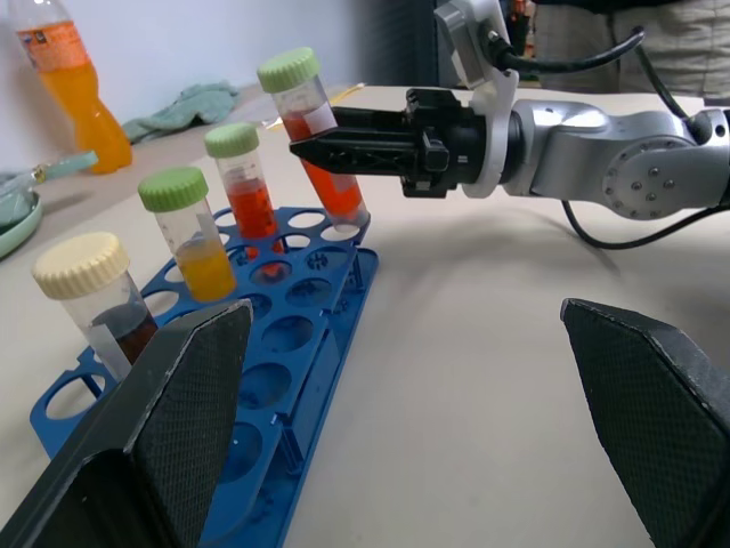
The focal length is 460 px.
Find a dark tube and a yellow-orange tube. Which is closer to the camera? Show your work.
Dark tube: pixel (104, 309), depth ≈ 18.8 cm
Yellow-orange tube: pixel (195, 234), depth ≈ 24.4 cm
Comparison: 18.8 < 24.4
Closer: dark tube
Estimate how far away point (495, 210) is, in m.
0.40
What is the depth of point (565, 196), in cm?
28.8
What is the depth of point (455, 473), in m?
0.21
